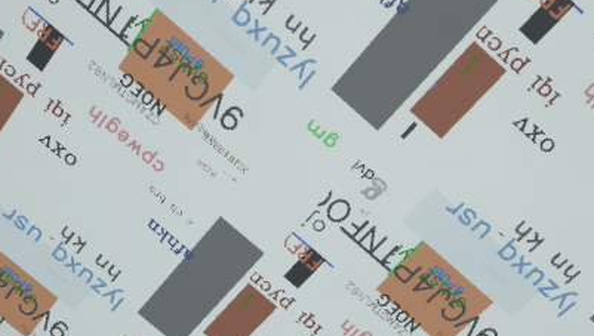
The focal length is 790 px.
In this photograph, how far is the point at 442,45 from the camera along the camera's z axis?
0.18 m

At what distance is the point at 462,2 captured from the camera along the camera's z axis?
0.17 m

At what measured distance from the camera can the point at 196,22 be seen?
0.19 meters

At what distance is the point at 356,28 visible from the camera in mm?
180

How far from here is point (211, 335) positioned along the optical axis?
0.703ft

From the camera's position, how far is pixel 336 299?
0.20 m

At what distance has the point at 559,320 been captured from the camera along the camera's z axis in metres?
0.19

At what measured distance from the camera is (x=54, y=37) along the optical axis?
0.20 meters
